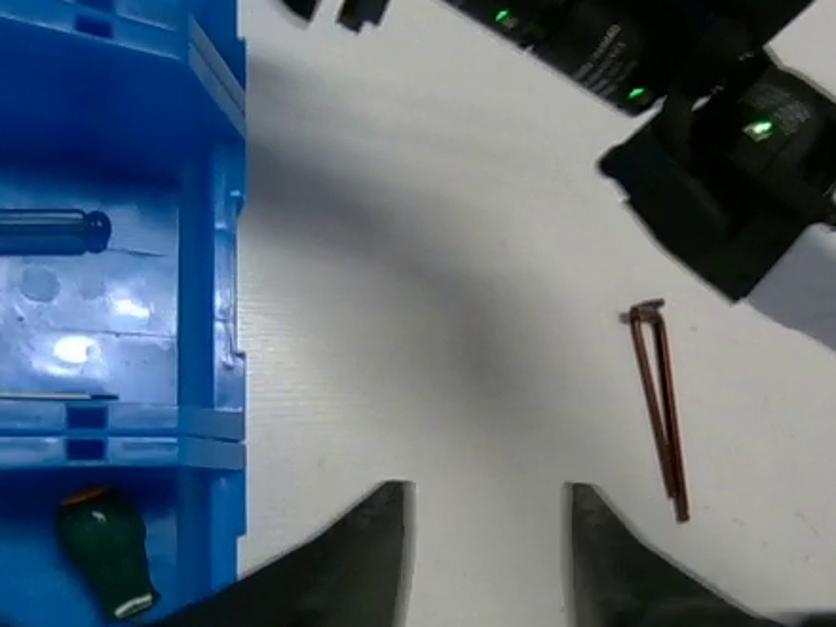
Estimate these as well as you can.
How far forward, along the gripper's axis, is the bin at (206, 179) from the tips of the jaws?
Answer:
Approx. 21.9 cm.
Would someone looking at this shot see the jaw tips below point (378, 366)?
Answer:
Yes.
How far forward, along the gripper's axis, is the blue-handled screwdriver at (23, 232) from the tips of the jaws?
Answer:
Approx. 19.2 cm.
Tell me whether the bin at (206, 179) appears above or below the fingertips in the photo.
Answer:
The bin at (206, 179) appears above the fingertips in the photo.
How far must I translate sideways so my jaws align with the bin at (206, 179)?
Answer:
Best guess: 13.8 cm left.
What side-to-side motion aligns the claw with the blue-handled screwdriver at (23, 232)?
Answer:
21.7 cm left or so.
